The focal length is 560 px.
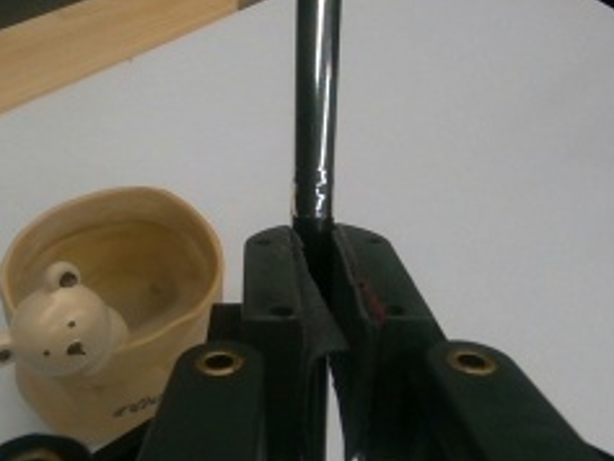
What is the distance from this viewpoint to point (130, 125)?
33.3 cm

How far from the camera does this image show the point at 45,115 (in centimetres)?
32.5

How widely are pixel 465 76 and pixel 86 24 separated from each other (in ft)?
0.928

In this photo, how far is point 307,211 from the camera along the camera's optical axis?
0.370 ft

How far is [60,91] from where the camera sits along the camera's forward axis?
1.111 ft

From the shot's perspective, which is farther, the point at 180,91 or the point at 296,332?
the point at 180,91

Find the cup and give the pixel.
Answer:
(107, 291)

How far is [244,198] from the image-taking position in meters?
0.318

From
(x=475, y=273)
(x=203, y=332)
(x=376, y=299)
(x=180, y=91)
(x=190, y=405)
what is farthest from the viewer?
(x=180, y=91)

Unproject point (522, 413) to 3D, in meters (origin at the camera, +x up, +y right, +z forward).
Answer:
(-0.021, 0.024, 0.065)

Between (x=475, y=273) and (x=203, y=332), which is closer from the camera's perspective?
(x=203, y=332)

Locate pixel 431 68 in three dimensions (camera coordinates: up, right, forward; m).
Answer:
(0.117, 0.089, 0.421)

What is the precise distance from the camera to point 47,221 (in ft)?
0.647

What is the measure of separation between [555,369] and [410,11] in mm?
299

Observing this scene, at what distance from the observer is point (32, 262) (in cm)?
19.8

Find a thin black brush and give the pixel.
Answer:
(317, 91)

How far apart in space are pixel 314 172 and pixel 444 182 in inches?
10.21

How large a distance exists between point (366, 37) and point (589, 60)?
18.3cm

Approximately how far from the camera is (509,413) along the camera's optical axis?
65 mm
